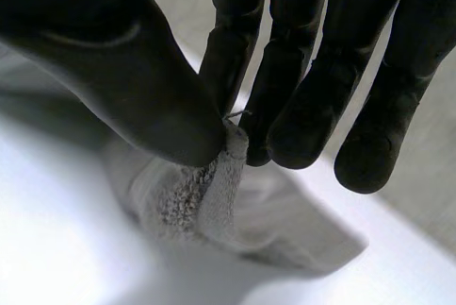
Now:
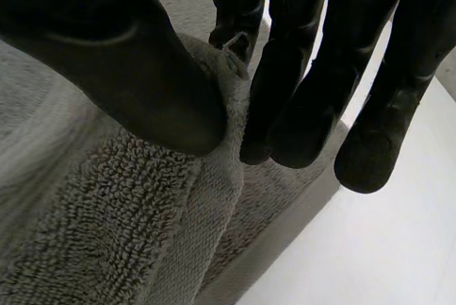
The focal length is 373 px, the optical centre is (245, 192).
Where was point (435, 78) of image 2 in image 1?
[422, 235]
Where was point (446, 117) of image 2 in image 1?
[447, 276]
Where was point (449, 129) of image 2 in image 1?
[455, 289]
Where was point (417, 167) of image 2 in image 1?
out of view
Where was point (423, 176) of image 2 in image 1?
out of view
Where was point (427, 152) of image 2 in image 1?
out of view
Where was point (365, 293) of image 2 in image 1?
out of view
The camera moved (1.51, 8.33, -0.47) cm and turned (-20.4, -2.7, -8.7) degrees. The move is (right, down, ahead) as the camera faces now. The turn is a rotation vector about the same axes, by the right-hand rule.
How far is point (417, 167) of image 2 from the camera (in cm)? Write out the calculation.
Same point in image 1: out of view, so can't triangulate
Depth ≈ 40.7 cm
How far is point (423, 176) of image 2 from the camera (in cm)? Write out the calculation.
Same point in image 1: out of view, so can't triangulate
Depth ≈ 40.4 cm
